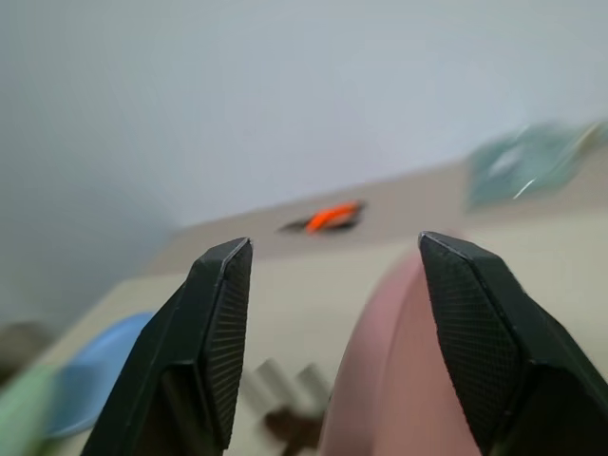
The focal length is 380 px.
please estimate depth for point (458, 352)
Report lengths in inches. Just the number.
3.1

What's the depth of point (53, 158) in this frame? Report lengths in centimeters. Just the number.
93.4

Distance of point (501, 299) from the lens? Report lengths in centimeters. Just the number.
6.7

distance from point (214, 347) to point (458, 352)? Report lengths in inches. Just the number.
2.0

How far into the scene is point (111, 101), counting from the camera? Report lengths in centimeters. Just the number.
79.3

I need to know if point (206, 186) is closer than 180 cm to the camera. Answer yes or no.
yes

